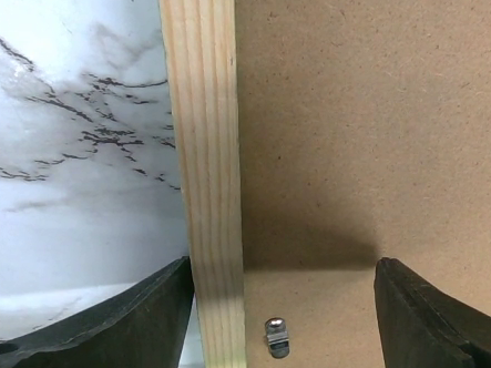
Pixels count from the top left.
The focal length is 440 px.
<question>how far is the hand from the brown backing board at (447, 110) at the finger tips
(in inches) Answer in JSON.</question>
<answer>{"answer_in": 2.9}</answer>
